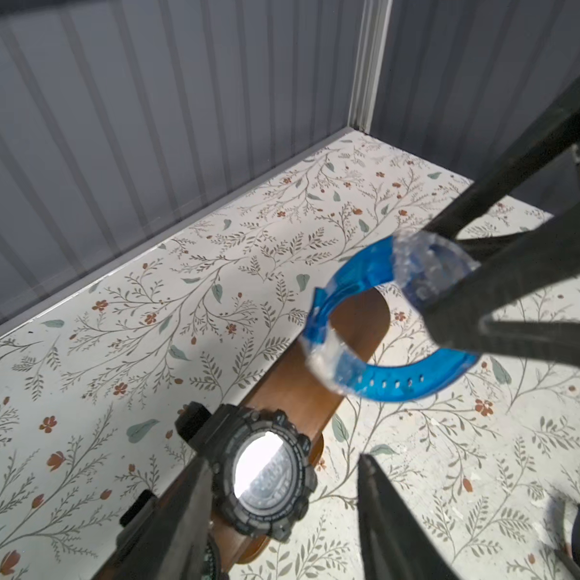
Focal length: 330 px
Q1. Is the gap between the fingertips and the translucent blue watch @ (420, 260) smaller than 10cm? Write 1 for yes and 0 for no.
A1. 1

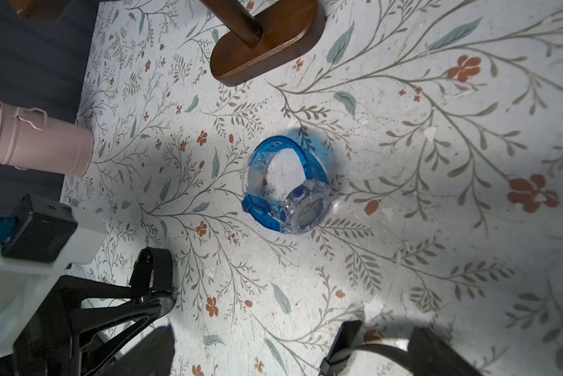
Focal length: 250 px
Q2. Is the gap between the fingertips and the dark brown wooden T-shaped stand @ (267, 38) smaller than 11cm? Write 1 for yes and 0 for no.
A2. 0

